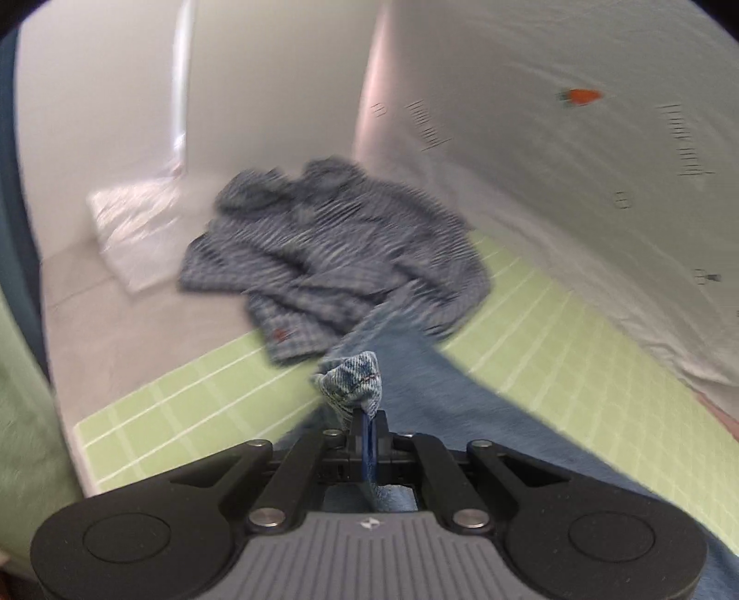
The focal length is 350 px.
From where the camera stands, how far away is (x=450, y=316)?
0.385m

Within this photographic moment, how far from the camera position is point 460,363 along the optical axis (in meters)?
0.358

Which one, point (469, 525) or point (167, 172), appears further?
point (167, 172)

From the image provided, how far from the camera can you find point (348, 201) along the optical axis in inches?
20.93

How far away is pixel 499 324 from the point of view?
0.424 metres

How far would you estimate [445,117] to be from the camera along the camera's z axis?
22.07 inches

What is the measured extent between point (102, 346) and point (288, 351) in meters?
0.203

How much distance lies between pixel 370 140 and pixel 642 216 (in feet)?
1.867

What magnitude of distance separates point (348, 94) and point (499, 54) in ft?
0.974

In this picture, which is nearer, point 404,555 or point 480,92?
point 404,555

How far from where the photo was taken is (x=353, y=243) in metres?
0.420

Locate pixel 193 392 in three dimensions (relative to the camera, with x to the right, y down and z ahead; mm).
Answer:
(-151, 47, 270)

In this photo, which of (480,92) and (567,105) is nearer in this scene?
(567,105)

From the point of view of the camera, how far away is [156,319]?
12.67 inches

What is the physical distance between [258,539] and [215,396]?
247 mm

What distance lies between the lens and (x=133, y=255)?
1.209 ft

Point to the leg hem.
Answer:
[353, 379]

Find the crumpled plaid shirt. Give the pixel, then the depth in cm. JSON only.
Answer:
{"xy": [332, 258], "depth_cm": 37.1}

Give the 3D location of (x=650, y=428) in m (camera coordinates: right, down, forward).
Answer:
(0.376, 0.120, 0.336)
